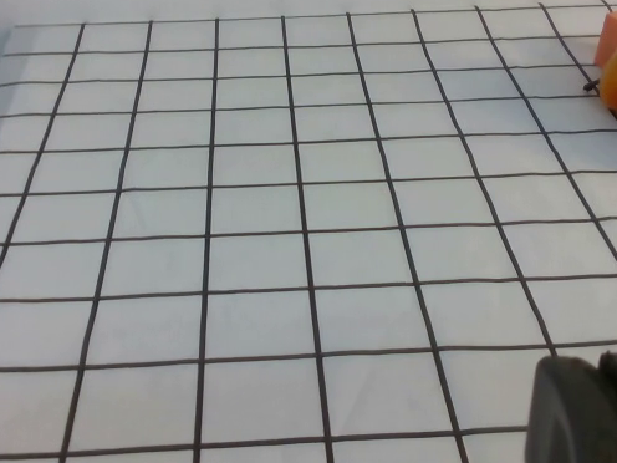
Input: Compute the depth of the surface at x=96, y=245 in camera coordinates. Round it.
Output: 44 centimetres
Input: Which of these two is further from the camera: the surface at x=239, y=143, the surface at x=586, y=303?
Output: the surface at x=239, y=143
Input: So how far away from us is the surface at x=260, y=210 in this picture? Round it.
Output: 46 centimetres
